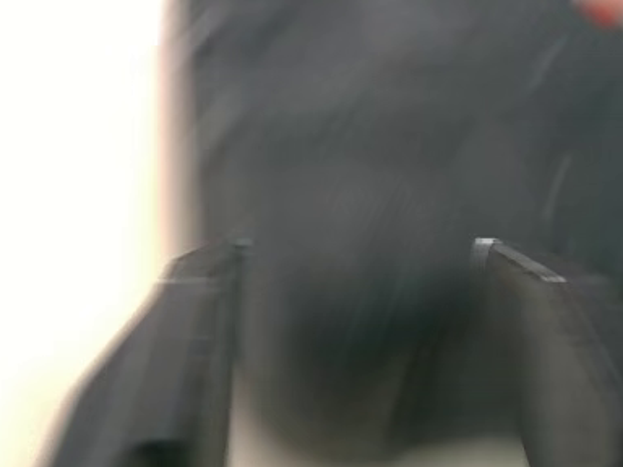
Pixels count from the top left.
Tell me how far into the scene the surface at (614, 352) sits, measured from the camera.
Depth: 0.069 m.

Let me know the depth of the surface at (599, 346).
The camera is 0.070 m from the surface at (599, 346).

Work out how far the surface at (549, 299) is from the camera's viewpoint.
Maybe 0.079 m.

